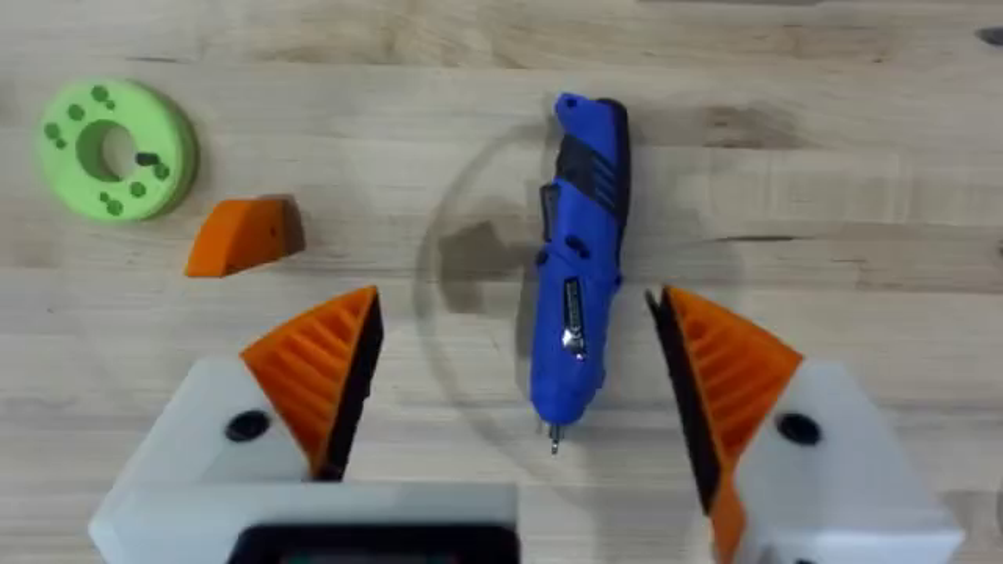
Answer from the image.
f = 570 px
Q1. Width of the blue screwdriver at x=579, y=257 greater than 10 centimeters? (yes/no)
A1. no

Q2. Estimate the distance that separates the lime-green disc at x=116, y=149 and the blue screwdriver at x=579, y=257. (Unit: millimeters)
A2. 305 millimeters

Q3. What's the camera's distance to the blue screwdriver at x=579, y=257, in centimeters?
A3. 34.2 centimeters

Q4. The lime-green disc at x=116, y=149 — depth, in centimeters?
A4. 37.1 centimeters

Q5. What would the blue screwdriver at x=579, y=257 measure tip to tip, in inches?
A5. 7.8 inches

